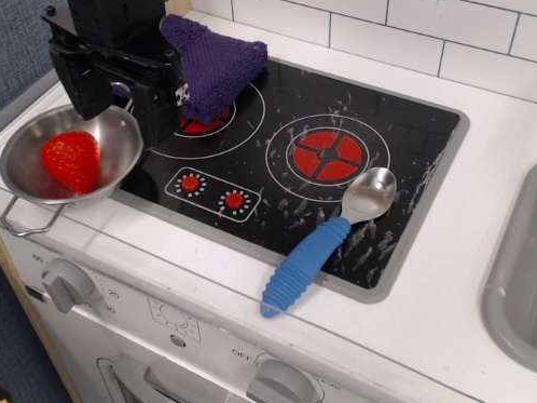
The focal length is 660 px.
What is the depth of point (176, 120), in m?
0.39
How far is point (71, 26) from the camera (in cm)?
36.9
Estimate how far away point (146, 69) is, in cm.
35.4
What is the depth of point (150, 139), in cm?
37.8
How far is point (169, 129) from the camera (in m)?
0.39
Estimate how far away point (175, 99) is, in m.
0.35
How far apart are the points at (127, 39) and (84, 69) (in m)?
0.05
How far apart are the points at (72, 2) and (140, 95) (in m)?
0.06
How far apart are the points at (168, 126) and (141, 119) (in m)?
0.03
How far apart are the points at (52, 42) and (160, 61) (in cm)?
8.6
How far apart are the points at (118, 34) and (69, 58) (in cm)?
4.8
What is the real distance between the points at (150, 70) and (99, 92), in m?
0.07
